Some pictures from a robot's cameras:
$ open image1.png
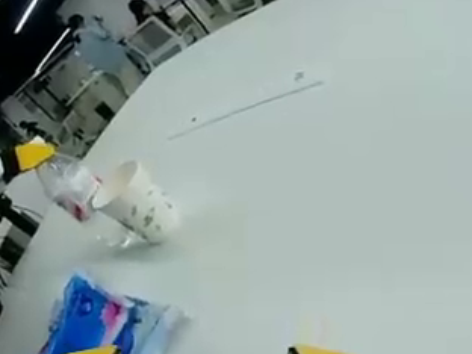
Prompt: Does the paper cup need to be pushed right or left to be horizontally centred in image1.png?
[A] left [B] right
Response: [B] right

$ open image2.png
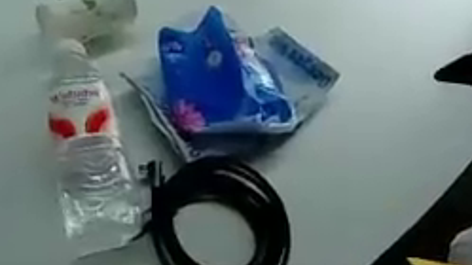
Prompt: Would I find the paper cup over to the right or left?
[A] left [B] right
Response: [A] left

